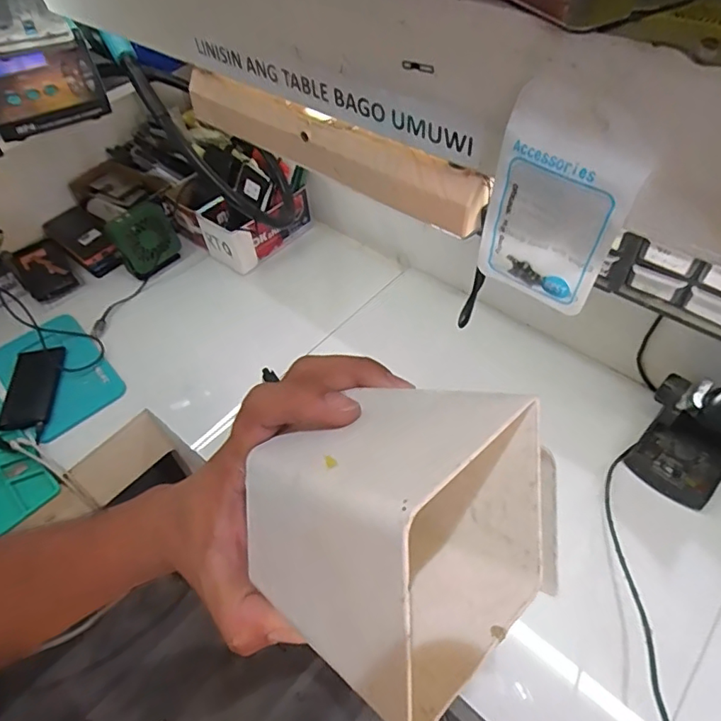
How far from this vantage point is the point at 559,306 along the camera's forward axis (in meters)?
0.358

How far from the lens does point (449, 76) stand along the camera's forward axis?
31.4 cm

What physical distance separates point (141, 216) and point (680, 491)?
91.0 centimetres

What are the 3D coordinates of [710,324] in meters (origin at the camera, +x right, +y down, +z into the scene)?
(0.331, -0.034, 0.495)

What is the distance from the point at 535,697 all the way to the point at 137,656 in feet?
3.547

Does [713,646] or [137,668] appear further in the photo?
[137,668]

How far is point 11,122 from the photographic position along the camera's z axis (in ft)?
2.212

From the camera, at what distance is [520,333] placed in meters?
0.851

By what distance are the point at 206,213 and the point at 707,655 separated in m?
0.910

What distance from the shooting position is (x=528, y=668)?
0.555m

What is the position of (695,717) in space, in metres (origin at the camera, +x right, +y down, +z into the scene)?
(0.319, 0.341, 0.500)

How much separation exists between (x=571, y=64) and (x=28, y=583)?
1.333 ft

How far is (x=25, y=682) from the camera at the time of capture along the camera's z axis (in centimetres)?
124.0

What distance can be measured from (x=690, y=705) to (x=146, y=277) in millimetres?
962

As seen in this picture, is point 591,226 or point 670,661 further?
point 670,661

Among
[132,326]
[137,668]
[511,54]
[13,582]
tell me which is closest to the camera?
[511,54]

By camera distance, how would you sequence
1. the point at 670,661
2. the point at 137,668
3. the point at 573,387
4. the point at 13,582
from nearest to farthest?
the point at 13,582
the point at 670,661
the point at 573,387
the point at 137,668

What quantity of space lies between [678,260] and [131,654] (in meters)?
1.399

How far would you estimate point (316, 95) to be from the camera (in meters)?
0.400

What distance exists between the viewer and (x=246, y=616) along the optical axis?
21.6 cm

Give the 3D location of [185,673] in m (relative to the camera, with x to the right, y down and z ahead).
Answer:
(-0.409, 0.734, 1.227)

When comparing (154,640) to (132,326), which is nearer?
(132,326)

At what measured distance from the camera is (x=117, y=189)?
1.003 metres
